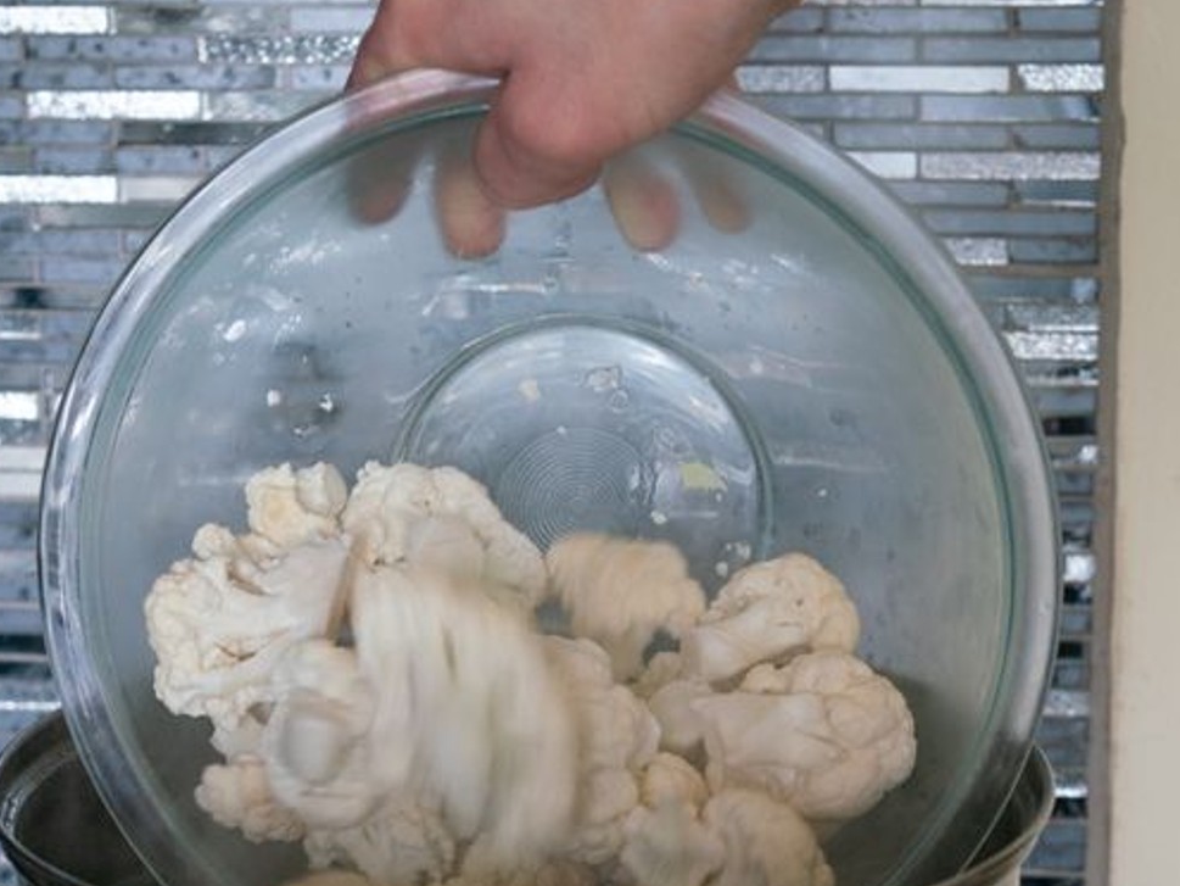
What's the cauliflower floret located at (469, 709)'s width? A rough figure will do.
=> About 5cm, judging by the image.
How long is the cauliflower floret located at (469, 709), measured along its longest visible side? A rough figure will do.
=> Roughly 8cm.
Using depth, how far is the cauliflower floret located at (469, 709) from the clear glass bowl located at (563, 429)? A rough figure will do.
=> About 13cm, straight-line.
